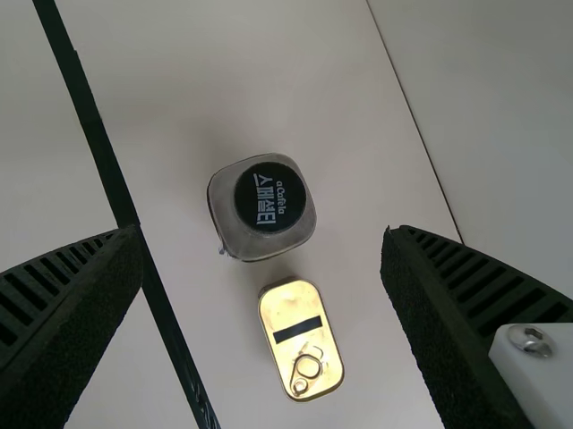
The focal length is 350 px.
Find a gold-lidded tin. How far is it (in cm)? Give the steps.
Location: (291, 308)
Edges: (282, 283), (319, 396)
Apparent span = √((319 - 282)² + (396 - 283)²) = 119 px
True span ≈ 10.2 cm
Distance = focal length · true span / apparent span = 350 · 10.2 / 119 = 30.0 cm
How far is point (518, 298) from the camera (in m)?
0.074
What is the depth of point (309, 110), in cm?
36.3
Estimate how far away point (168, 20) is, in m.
0.349
